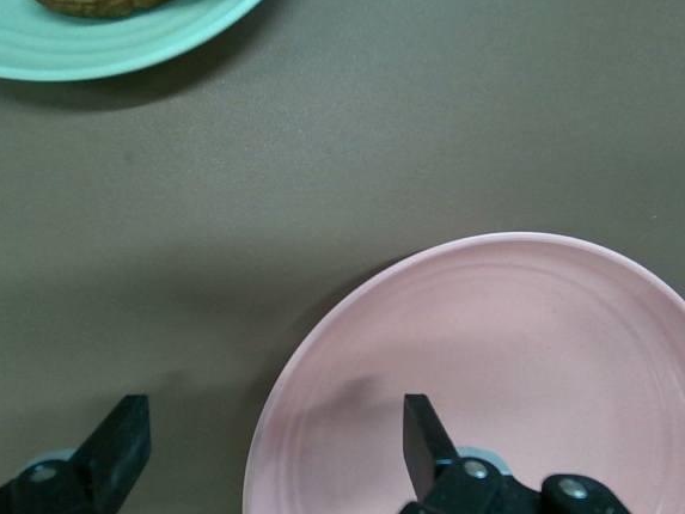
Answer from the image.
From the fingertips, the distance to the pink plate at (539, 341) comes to 4.5 inches.
